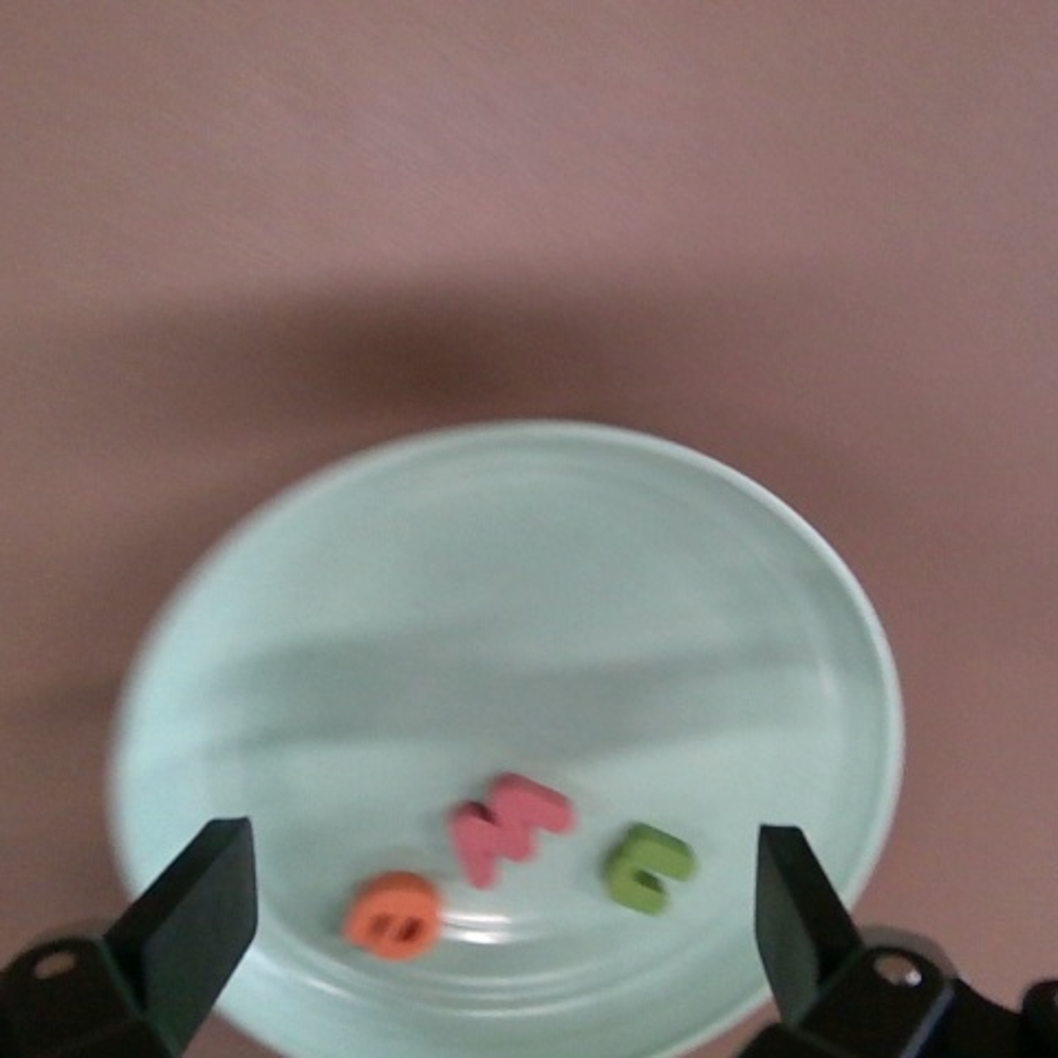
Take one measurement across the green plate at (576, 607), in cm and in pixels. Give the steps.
Physical size ≈ 19.4 cm
Edges: (117, 739), (900, 739)
Size in the image = 900 − 117 = 783 px
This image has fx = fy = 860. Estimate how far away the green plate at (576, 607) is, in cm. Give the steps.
Distance from the camera = focal length × physical size / size in the image = 860 × 19.4 / 783 = 21.3 cm
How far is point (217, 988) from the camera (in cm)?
13.3
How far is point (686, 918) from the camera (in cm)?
25.4
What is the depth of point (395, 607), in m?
0.219
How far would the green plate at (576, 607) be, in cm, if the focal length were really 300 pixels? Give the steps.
Distance from the camera = focal length × physical size / size in the image = 300 × 19.4 / 783 = 7.4 cm
